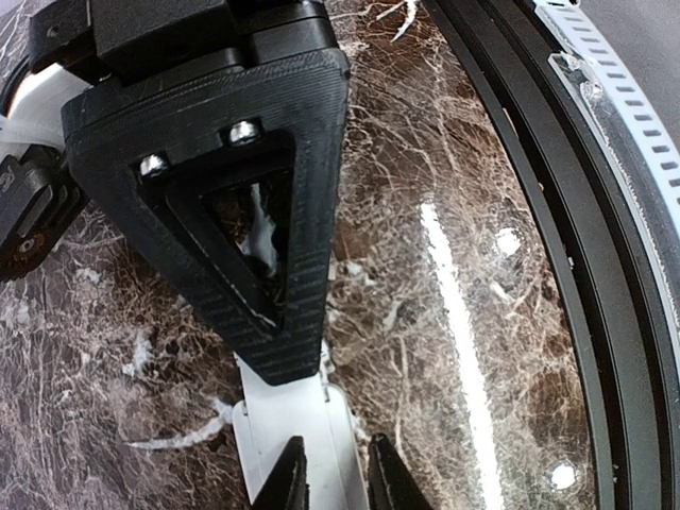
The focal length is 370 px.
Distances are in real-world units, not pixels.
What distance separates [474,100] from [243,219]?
12.2cm

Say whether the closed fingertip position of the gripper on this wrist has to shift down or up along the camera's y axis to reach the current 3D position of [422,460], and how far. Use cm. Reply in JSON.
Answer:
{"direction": "down", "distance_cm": 1.7}

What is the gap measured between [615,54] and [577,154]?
11.0 cm

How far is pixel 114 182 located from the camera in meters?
0.066

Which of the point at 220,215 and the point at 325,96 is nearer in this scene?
the point at 325,96

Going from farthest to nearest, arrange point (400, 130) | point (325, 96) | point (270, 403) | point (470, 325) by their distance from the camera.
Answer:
point (400, 130), point (470, 325), point (270, 403), point (325, 96)

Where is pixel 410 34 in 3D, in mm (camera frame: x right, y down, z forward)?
(44, -123, 174)

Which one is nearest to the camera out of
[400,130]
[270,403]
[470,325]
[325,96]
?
[325,96]

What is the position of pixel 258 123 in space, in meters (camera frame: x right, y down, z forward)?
(-0.014, -0.026, 0.067)

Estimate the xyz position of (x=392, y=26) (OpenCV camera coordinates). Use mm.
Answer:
(35, -131, 177)

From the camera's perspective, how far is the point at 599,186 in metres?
0.141

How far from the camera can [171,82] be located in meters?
0.062

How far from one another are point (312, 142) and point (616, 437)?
16.0 cm

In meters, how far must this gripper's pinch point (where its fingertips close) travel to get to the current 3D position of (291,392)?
0.022

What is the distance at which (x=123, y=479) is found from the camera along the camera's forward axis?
0.369ft

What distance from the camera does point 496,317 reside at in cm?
12.5

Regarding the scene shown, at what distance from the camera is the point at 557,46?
0.169 meters

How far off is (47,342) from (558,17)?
353 mm

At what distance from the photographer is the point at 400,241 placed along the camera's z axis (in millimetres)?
137

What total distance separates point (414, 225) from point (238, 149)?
0.277ft

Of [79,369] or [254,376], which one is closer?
[254,376]

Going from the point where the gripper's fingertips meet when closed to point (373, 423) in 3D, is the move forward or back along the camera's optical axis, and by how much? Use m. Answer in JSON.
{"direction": "forward", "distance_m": 0.025}

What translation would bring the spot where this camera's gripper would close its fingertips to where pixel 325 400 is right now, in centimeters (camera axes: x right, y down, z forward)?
(-0.4, -1.2, 0.9)

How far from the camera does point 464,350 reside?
123 mm

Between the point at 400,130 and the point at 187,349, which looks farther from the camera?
the point at 400,130

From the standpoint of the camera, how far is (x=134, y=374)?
12.6 cm

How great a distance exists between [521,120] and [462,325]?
10.5cm
